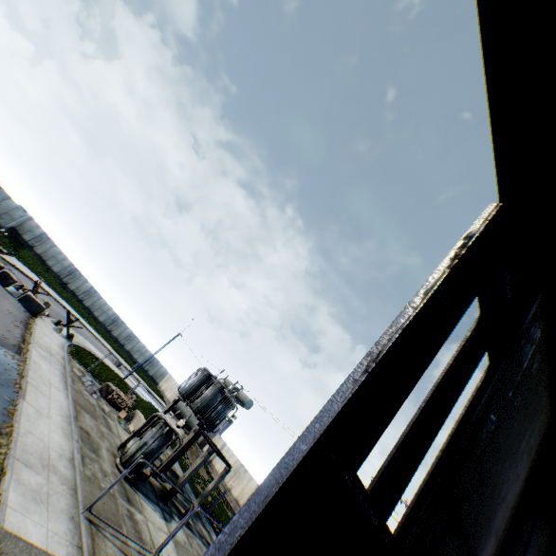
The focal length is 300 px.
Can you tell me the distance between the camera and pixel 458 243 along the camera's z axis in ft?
17.5

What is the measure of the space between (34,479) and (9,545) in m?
2.92

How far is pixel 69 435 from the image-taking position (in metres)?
13.3

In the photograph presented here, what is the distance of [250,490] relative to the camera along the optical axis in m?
35.7

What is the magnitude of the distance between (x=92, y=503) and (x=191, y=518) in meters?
11.9

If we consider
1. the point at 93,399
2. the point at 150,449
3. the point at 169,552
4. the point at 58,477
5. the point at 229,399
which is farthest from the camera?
the point at 229,399

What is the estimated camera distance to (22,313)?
2100 centimetres

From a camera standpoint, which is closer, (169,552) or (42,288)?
(169,552)

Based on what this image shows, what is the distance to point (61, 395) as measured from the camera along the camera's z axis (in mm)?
15696

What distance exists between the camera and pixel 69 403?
15.8m

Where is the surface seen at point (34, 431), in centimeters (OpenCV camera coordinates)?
(-876, 552, 1109)

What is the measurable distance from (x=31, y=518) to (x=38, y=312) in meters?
20.0

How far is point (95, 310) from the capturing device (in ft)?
176

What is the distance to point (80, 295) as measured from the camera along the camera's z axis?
5193 cm

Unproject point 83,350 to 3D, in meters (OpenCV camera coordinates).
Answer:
(-17.04, 6.35, 26.81)

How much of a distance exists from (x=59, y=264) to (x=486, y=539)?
195 feet

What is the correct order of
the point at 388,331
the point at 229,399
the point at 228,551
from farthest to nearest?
the point at 229,399
the point at 388,331
the point at 228,551

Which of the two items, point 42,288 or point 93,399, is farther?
point 42,288

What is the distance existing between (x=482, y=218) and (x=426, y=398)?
344 centimetres

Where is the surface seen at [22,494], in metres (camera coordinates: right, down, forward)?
(-6.86, 5.82, 8.29)

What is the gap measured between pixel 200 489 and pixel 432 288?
32.2 meters

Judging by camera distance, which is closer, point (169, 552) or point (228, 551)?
point (228, 551)

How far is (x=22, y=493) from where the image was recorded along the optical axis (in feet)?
27.3
